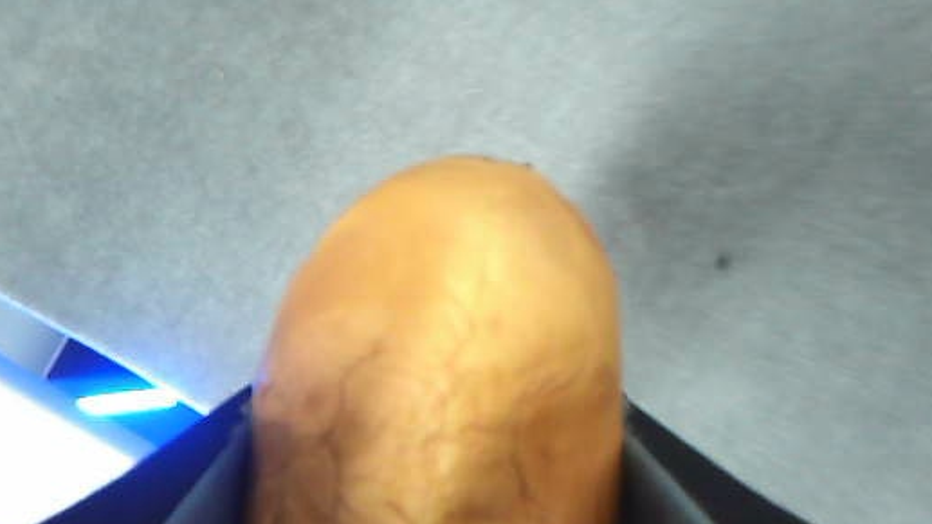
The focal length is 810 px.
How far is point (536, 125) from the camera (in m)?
0.285
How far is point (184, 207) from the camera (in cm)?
29.1
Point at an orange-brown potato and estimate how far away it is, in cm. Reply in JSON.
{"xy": [438, 397], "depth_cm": 9.9}
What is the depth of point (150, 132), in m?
0.291
